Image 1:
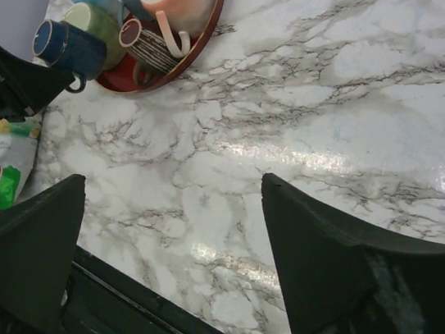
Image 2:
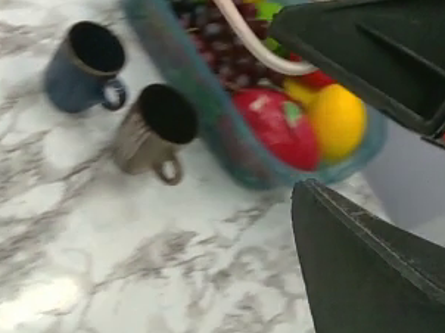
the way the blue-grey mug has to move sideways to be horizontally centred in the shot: right.
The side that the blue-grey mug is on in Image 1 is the left.
